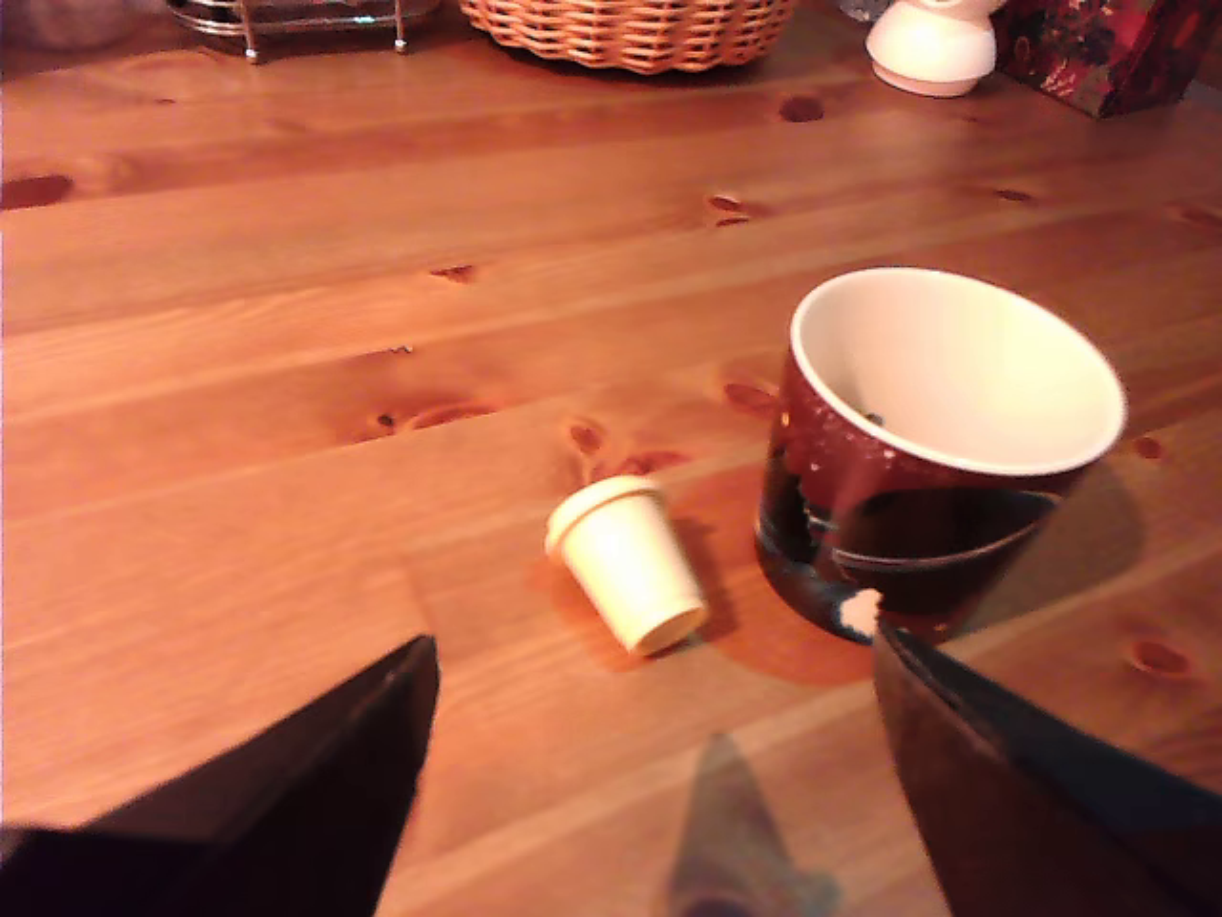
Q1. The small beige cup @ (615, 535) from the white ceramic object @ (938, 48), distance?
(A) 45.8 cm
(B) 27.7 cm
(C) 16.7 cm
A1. (A)

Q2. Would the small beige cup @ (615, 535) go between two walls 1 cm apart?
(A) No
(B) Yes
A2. (A)

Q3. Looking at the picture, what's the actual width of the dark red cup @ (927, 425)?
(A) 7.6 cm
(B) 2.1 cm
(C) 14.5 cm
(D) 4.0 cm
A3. (A)

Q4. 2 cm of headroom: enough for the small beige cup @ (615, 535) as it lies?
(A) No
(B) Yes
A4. (A)

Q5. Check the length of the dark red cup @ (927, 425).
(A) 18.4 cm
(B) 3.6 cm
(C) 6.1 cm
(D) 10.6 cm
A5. (D)

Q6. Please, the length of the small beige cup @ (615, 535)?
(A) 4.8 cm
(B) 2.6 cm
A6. (A)

